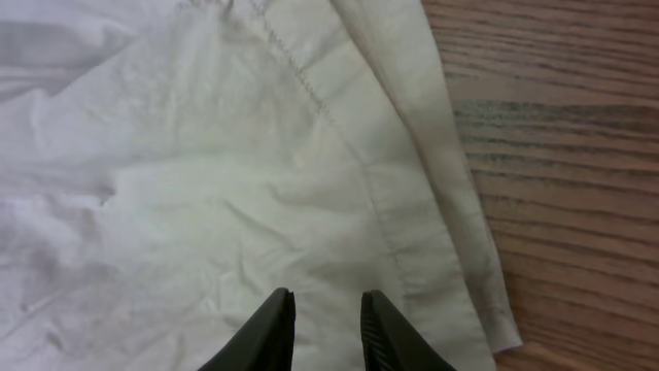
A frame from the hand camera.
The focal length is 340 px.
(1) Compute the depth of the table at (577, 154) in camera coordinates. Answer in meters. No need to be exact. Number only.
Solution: 0.15
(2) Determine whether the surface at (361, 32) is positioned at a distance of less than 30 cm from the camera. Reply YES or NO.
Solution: YES
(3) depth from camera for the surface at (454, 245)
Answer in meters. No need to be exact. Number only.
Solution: 0.17
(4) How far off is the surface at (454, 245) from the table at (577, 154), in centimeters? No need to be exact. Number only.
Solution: 7
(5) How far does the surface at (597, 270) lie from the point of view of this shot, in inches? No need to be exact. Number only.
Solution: 6
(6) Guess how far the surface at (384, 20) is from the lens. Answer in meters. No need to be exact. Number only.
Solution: 0.17
